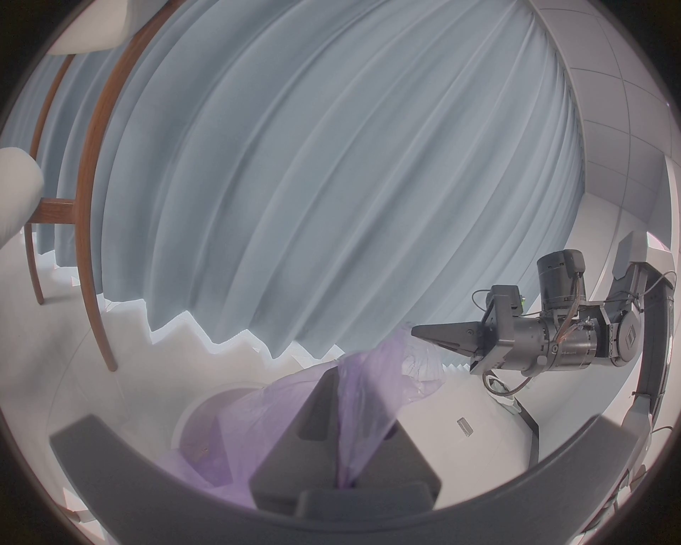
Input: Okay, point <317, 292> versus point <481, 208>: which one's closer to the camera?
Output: point <317, 292>
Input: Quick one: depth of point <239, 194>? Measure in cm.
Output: 35.6
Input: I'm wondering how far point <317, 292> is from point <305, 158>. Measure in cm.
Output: 31.4
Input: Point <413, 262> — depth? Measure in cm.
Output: 62.4
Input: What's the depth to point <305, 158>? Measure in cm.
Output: 33.4
